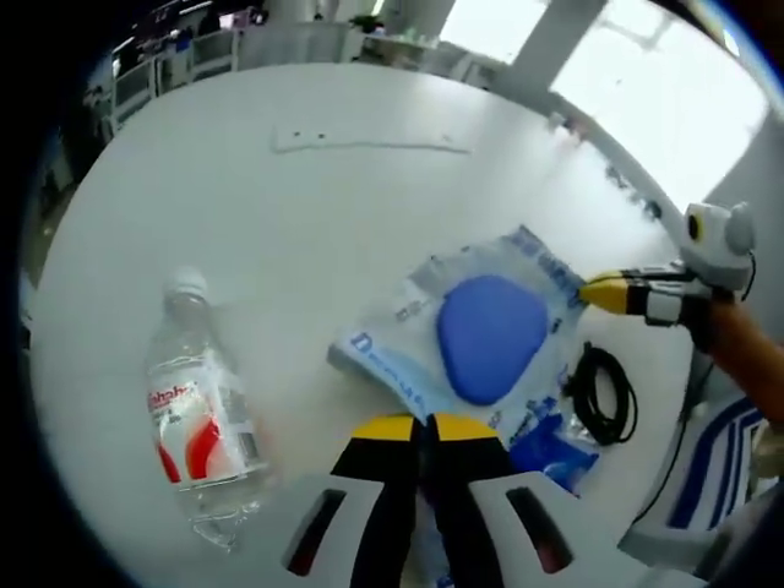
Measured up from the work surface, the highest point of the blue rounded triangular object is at 38 mm.
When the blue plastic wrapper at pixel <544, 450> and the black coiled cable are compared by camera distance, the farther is the black coiled cable.
